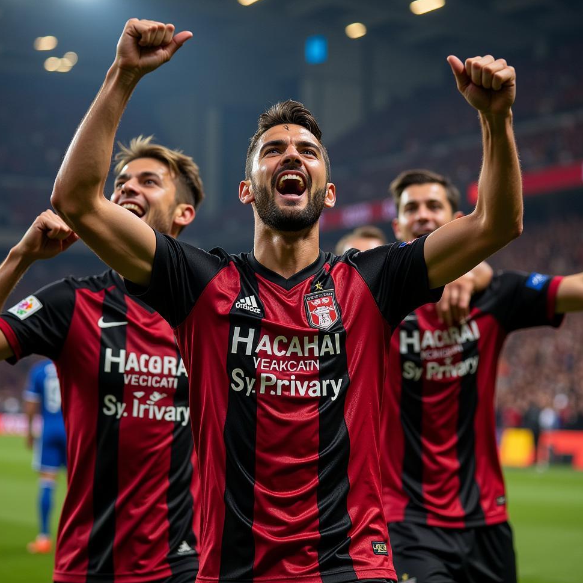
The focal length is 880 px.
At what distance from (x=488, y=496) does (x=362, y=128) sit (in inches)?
1388

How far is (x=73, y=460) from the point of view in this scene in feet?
12.2

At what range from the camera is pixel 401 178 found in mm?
4974

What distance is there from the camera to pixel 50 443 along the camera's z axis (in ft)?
32.8

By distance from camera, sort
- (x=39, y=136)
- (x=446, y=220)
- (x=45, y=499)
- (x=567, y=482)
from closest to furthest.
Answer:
(x=446, y=220) → (x=45, y=499) → (x=567, y=482) → (x=39, y=136)

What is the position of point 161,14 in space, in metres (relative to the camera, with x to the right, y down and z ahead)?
(-4.83, -10.29, 32.86)

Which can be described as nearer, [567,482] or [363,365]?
[363,365]

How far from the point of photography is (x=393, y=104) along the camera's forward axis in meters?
39.0

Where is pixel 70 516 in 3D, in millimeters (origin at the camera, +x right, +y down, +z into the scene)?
(-915, 930, 3651)

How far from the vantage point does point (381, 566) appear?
2.75m

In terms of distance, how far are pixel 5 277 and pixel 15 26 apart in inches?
1342

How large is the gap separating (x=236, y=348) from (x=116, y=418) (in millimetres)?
1031

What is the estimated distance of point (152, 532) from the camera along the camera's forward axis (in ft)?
11.8

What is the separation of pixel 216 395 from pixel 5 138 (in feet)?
133

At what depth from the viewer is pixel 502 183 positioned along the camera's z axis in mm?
2704

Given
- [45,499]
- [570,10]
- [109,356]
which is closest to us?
[109,356]

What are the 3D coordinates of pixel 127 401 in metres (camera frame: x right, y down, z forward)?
(-0.69, 0.46, 3.75)

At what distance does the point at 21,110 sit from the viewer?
135 ft

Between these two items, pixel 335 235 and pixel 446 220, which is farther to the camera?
pixel 335 235

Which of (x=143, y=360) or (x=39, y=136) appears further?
(x=39, y=136)

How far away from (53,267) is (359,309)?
3957cm

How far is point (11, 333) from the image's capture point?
3.71 meters

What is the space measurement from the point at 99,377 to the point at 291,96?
3690 centimetres
